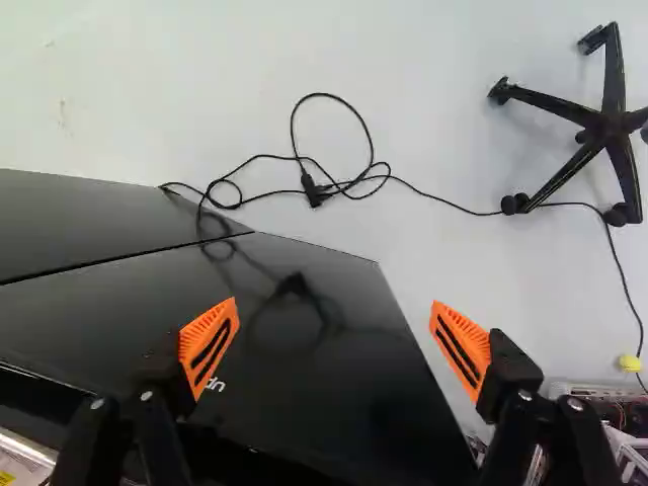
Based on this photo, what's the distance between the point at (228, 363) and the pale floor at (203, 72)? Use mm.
1062 millimeters
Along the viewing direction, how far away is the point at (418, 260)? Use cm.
I'd estimate 91.7 centimeters.
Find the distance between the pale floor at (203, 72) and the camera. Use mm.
856 millimeters, roughly.
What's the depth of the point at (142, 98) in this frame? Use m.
Around 0.883 meters.
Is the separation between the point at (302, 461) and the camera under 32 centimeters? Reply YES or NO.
YES
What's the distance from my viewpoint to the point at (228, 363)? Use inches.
8.1 inches from the camera.
